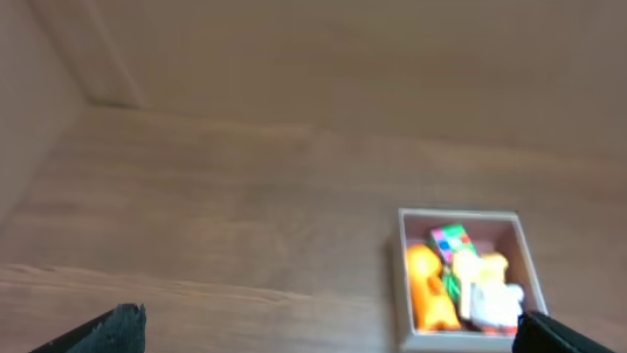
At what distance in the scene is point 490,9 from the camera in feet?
1.912

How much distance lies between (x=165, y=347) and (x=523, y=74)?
742mm

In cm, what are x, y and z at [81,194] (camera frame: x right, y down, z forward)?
(-42.6, 3.4, 71.5)

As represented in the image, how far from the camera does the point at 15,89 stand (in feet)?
2.211

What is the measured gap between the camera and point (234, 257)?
64.1 centimetres

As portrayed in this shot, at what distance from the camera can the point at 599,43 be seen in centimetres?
60.2

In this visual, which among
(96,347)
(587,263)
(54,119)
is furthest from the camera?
(54,119)

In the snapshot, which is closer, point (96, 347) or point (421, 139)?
point (96, 347)

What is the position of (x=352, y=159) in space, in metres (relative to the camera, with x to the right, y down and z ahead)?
(0.081, -0.034, 0.778)

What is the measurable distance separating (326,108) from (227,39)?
23.0 centimetres

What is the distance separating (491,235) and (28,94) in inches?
33.61

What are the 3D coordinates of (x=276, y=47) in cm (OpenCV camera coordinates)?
(-6.4, -22.9, 68.5)

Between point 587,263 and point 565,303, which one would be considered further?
point 587,263

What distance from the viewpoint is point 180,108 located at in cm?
83.7

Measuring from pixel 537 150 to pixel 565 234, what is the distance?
0.209 metres

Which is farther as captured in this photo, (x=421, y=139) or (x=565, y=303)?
(x=421, y=139)

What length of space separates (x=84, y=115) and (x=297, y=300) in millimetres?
619

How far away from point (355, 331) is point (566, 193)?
1.694 ft

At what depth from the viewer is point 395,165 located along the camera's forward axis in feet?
2.522

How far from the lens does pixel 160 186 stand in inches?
28.71

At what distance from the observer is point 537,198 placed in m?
0.724

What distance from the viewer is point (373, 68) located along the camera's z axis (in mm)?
695

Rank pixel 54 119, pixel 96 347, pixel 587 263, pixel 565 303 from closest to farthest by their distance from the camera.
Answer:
pixel 96 347 < pixel 565 303 < pixel 587 263 < pixel 54 119
